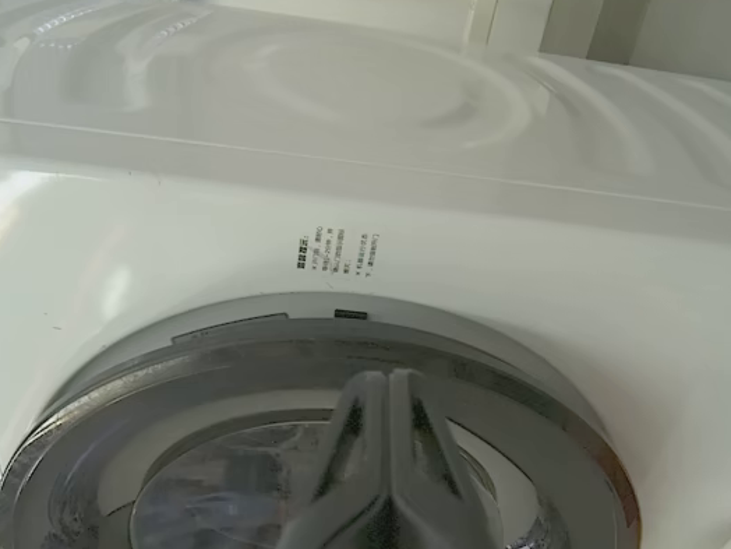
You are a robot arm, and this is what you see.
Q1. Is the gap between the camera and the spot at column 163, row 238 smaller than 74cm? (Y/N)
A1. Y

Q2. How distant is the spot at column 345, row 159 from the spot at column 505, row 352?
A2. ~14.5cm

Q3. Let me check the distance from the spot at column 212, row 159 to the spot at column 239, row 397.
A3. ~13.7cm

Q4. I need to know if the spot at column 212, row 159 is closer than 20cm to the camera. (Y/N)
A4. N

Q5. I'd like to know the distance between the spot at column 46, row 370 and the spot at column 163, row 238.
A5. ~12.9cm

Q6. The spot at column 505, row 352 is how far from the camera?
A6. ~38.5cm

